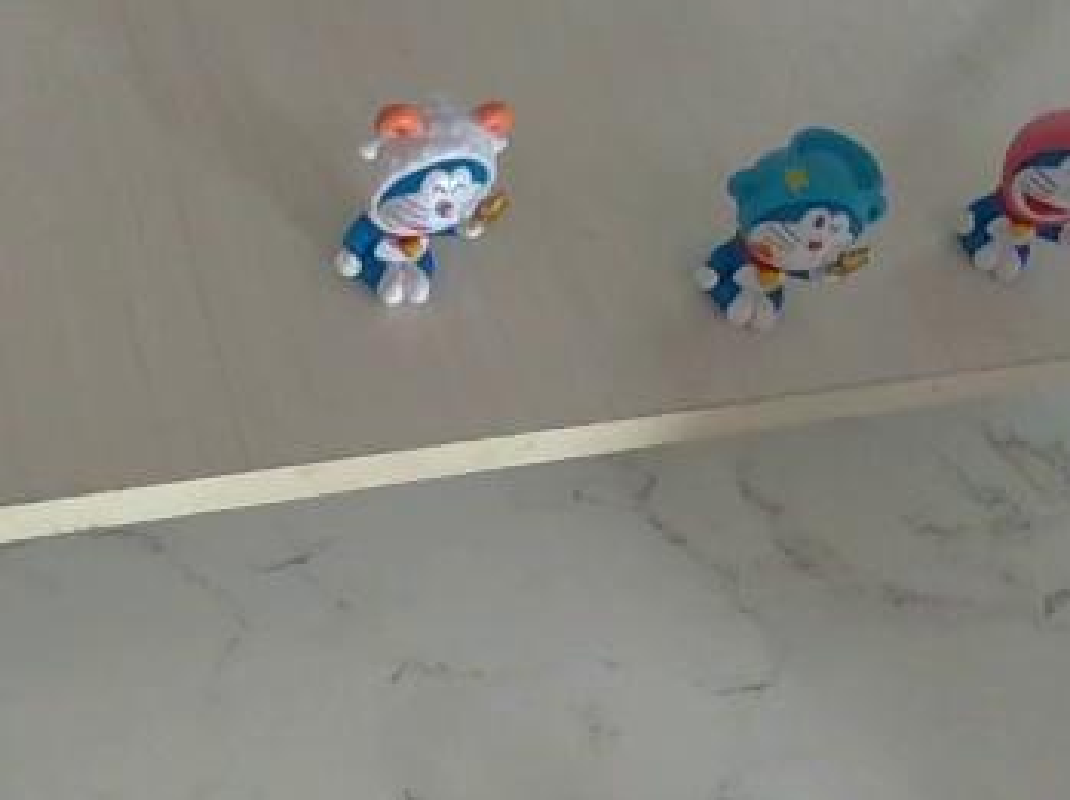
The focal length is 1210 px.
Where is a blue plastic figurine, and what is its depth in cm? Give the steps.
Location: (813, 194)
Opposite edges: (700, 285), (878, 166)
Span in pixels = √((878 − 700)² + (285 − 166)²) = 214 px
Real span ≈ 4.7 cm
Distance = focal length × real span ÷ span in pixels = 1210 × 4.7 ÷ 214 = 26.6 cm
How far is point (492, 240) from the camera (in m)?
0.293
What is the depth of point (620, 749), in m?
0.309
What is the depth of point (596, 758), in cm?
30.6
